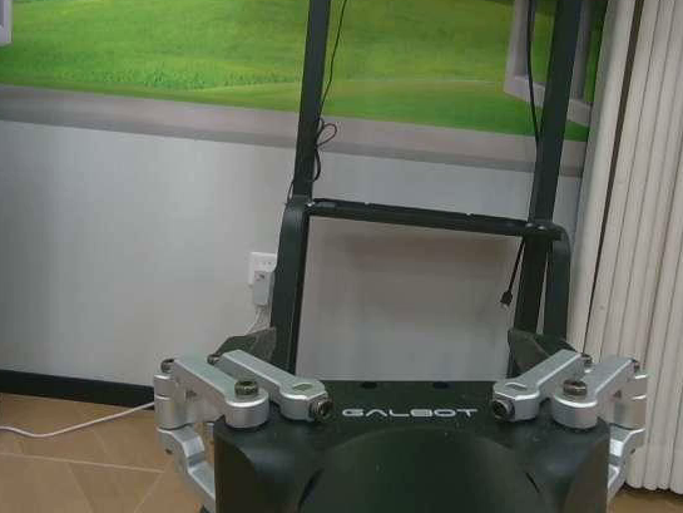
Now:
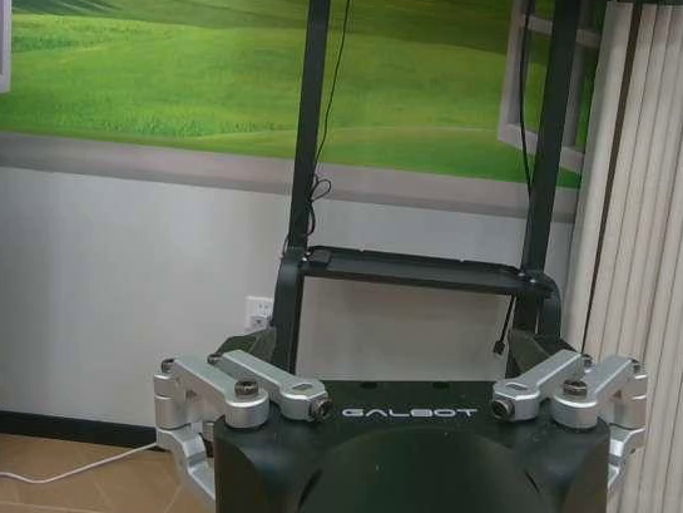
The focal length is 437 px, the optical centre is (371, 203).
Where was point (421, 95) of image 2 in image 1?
[427, 47]
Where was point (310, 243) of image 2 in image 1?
[315, 194]
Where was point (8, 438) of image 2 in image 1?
[9, 396]
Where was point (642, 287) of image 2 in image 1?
[652, 237]
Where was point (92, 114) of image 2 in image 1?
[94, 67]
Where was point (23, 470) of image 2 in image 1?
[24, 425]
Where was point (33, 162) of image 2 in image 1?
[34, 116]
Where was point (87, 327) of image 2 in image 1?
[87, 285]
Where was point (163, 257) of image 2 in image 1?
[165, 213]
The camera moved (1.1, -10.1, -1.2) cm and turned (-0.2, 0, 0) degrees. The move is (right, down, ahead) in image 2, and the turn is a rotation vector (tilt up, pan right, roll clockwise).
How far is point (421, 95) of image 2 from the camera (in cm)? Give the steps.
In image 1: (427, 47)
Lens distortion: small
Corrected for the turn = (427, 47) rotated by (0.2, 0, 0) degrees = (427, 45)
Disparity in y = 45 - 95 = -50 px
Pixels from centre = 45 - 203 = -158 px
Depth = (focal length * move down - pixels from centre * move ahead) / disparity = (437 * (-10.1) - (-158) * (-1.2)) / (-50) = (-4413.7 - 189.6) / (-50) = -4603.3 / (-50) = 92.1 cm
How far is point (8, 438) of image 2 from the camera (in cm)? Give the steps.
In image 1: (9, 396)
Lens distortion: small
Corrected for the turn = (9, 396) rotated by (0.2, 0, 0) degrees = (10, 394)
Disparity in y = 394 - 438 = -44 px
Pixels from centre = 394 - 203 = 191 px
Depth = (focal length * move down - pixels from centre * move ahead) / disparity = (437 * (-10.1) - 191 * (-1.2)) / (-44) = (-4413.7 - (-229.2)) / (-44) = -4184.5 / (-44) = 95.1 cm
